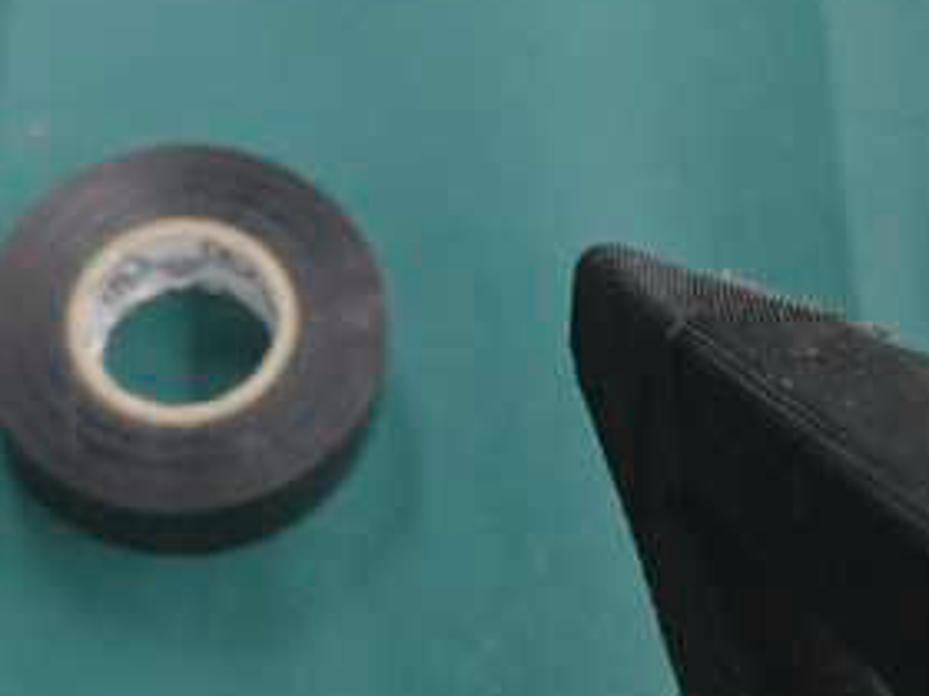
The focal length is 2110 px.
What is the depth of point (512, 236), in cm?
36.4
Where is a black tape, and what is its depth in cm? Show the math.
Pixel: (204, 482)
Edge pixels: (162, 547), (202, 151)
Size in the image = sqrt((202 - 162)**2 + (547 - 151)**2) = 398 px
Real size ~ 6.7 cm
Depth = focal length * real size / size in the image = 2110 * 6.7 / 398 = 35.5 cm
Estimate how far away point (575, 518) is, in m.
0.337
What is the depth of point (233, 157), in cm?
35.3
